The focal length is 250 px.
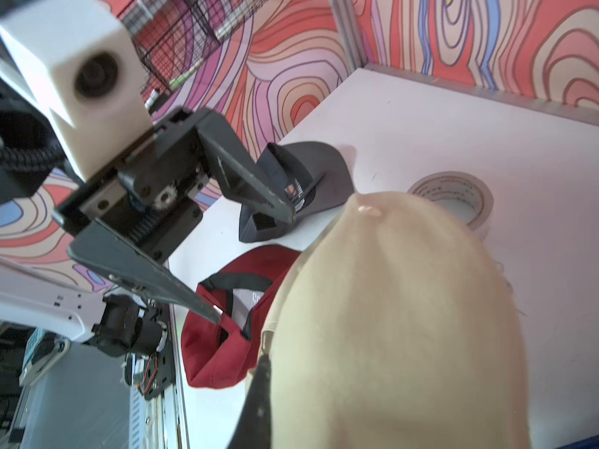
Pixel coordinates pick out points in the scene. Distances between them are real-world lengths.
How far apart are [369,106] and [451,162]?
0.243 metres

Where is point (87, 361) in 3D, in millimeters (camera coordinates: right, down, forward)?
(-543, 326, 597)

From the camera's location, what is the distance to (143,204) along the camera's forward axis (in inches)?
6.61

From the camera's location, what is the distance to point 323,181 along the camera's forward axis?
0.484 meters

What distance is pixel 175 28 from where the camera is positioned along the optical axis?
0.465m

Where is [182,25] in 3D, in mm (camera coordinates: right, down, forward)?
(-228, -359, 466)

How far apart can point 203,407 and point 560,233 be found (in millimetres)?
537

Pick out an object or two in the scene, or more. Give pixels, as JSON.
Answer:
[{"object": "cap", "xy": [398, 330]}]

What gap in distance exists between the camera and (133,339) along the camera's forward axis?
17.99 inches

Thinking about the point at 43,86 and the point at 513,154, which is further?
the point at 513,154

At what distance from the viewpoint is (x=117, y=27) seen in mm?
93

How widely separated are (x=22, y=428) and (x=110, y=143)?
35.42 inches

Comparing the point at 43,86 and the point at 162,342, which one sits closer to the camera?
the point at 43,86

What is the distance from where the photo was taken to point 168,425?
409mm

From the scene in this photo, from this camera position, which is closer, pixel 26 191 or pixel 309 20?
pixel 26 191

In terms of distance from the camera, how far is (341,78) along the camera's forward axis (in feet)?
2.392

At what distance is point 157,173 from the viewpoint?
0.510 feet

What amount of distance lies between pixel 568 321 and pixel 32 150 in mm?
505
